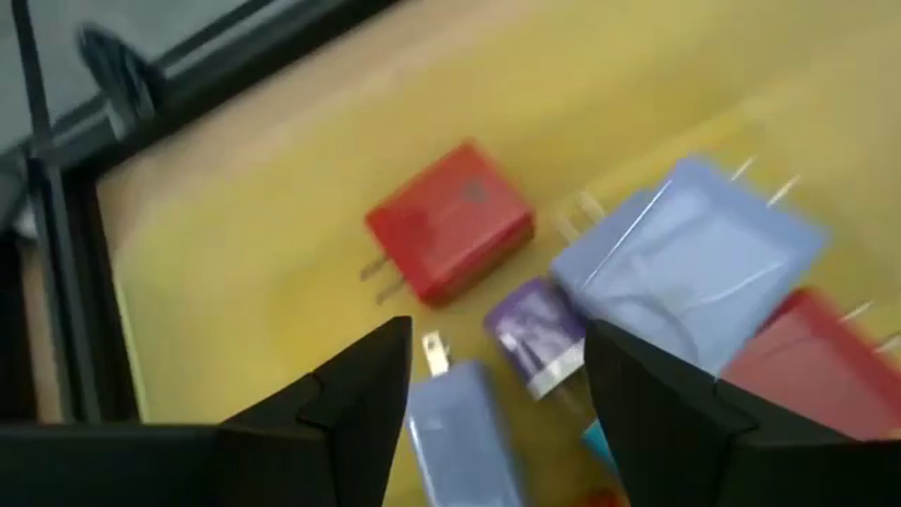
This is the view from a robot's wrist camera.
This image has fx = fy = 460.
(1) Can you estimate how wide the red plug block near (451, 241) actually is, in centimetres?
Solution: 5
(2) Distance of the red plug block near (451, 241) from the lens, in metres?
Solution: 0.18
